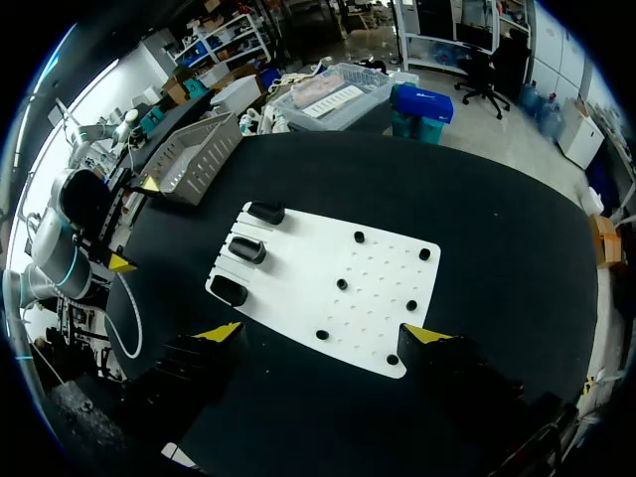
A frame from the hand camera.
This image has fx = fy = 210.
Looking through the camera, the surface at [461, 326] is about 0.19 meters away.
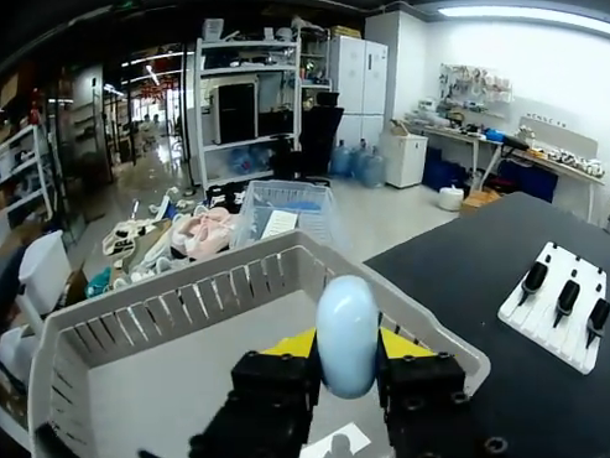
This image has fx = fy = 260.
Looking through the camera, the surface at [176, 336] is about 0.25 meters away.
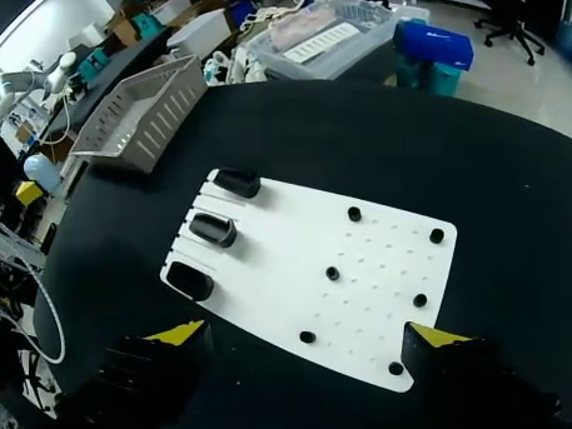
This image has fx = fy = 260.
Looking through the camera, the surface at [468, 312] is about 0.18 meters away.
